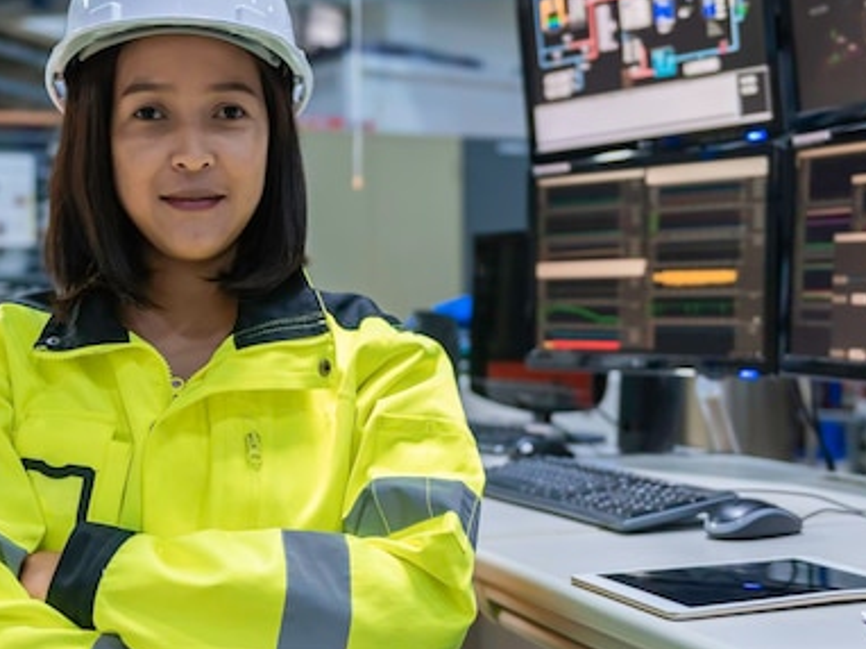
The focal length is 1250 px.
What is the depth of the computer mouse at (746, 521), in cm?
155.8
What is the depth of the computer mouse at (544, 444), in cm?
232.6
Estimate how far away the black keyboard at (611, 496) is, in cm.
173.8
